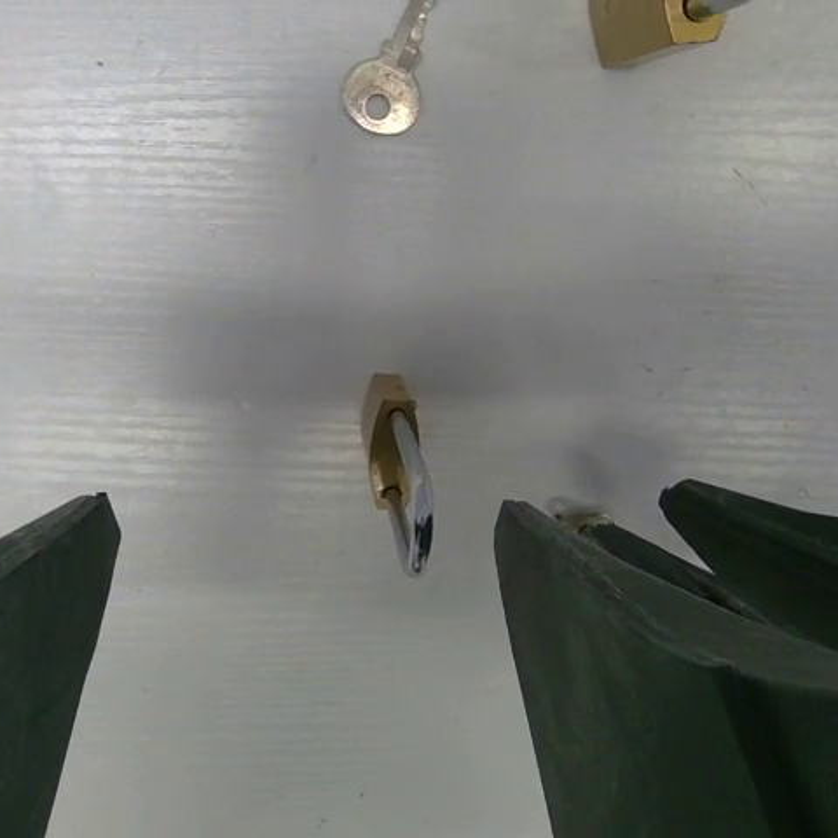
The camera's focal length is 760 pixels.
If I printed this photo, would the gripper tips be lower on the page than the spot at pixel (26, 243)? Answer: Yes
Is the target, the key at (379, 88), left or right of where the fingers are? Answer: Right
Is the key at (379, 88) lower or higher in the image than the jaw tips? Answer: Higher
